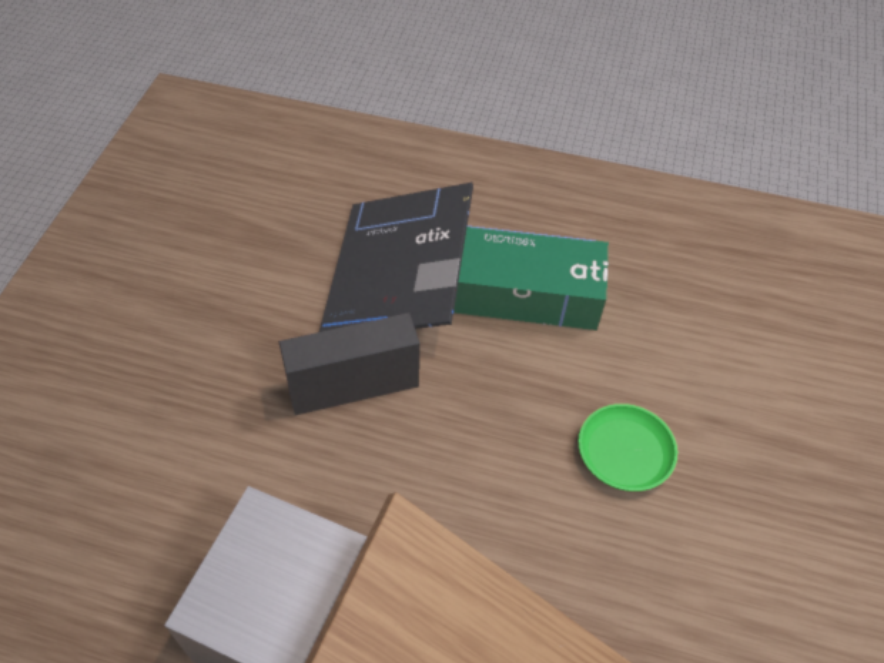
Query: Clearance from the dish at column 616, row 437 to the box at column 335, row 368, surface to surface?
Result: 3.8 inches
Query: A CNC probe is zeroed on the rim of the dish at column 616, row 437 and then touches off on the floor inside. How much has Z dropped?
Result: 0.3 inches
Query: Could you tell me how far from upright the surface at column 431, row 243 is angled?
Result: 68°
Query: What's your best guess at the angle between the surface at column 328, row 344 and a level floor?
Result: 0°
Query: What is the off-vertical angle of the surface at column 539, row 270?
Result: 90°
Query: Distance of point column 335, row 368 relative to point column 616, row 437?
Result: 6.5 inches
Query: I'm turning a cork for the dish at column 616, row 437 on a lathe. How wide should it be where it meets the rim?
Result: 2.0 inches
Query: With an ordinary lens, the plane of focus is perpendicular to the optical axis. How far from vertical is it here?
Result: 54°
